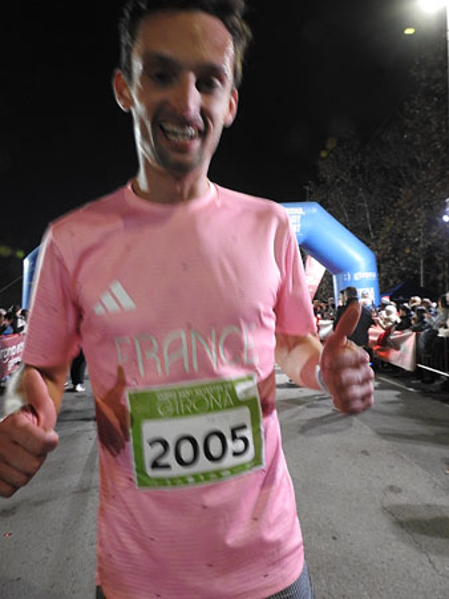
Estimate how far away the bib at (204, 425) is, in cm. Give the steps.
Edge pixels: (130, 434), (263, 434)
Actual size ≈ 21.5 cm
Apparent size = 263 - 130 = 133 px
Focal length ≈ 410 px
Distance from the camera = focal length * actual size / apparent size = 410 * 21.5 / 133 = 66.3 cm
